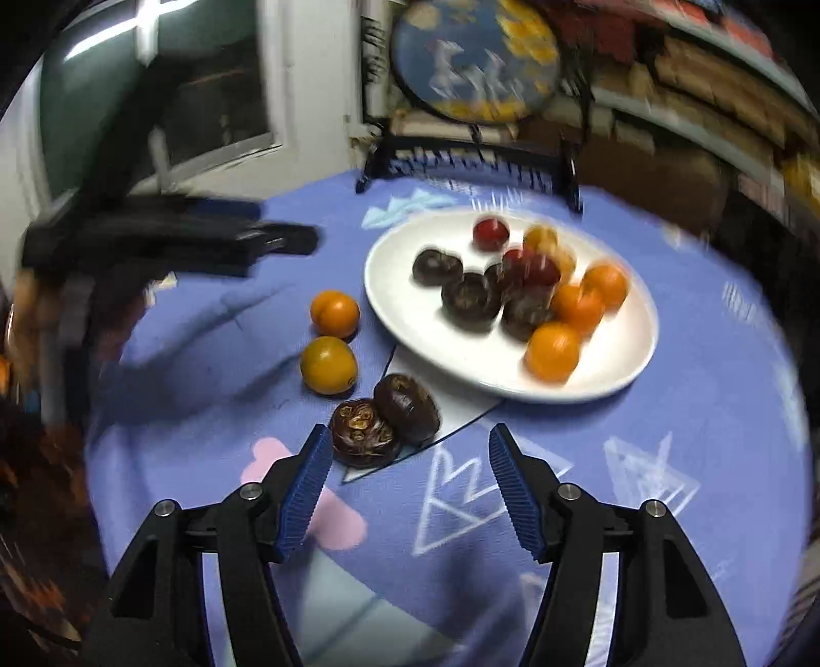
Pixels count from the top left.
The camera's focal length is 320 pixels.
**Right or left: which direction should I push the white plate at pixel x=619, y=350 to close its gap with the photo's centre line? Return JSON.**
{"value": "left"}

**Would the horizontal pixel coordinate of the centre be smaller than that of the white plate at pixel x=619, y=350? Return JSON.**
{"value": "yes"}

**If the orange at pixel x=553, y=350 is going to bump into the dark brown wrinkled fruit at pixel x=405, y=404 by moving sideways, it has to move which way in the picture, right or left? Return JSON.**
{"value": "left"}

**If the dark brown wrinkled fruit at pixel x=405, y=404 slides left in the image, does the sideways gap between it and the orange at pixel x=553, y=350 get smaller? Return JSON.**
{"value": "no"}

